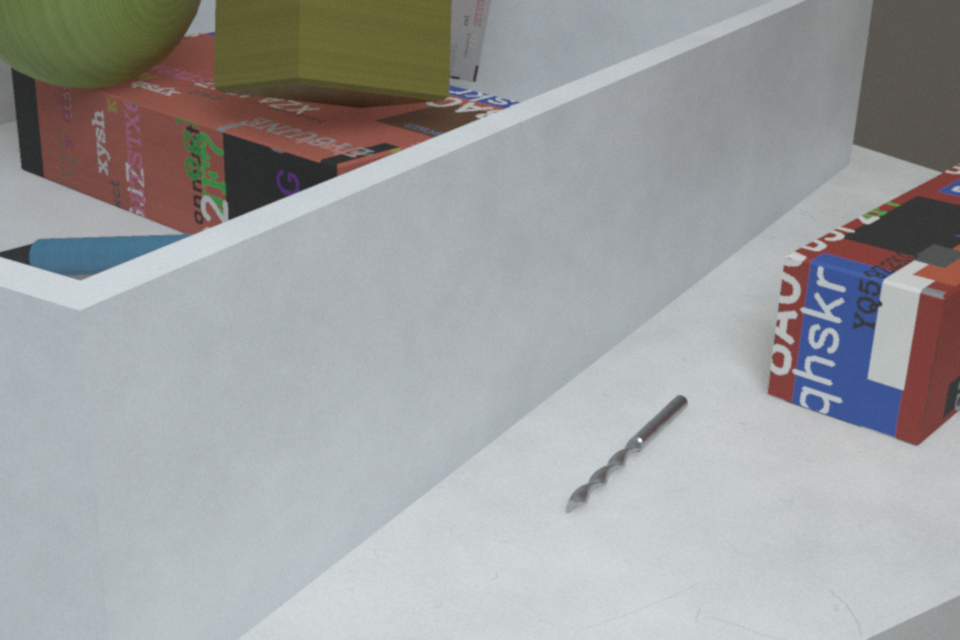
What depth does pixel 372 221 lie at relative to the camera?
0.258 metres

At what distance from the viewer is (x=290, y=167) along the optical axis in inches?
15.48

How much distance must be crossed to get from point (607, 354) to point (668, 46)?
3.37 inches

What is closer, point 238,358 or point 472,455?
point 238,358

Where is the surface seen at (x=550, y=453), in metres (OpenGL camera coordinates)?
(0.016, -0.031, -0.319)

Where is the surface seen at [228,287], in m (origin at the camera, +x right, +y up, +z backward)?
(-0.041, 0.005, -0.225)

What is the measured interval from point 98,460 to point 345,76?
197mm

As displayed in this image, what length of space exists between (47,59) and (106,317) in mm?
244

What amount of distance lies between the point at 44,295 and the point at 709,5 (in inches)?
15.54

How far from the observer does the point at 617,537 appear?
0.940 ft

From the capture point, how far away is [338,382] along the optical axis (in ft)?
0.853

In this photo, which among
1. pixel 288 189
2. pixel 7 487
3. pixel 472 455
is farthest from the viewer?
pixel 288 189

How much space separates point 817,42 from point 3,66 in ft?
1.015

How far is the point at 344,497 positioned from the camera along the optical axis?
0.271m

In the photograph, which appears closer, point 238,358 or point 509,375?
point 238,358

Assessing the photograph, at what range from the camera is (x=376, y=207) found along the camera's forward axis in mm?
258

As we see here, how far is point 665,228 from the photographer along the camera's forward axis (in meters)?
0.388

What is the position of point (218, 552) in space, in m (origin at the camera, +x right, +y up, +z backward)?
(-0.045, -0.040, -0.239)

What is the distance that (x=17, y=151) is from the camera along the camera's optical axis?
515 millimetres

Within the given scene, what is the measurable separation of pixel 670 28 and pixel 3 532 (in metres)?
0.396

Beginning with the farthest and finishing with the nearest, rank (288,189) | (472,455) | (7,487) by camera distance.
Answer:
1. (288,189)
2. (472,455)
3. (7,487)

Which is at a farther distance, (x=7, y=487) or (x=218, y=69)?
(x=218, y=69)

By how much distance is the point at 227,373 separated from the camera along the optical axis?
0.230 meters
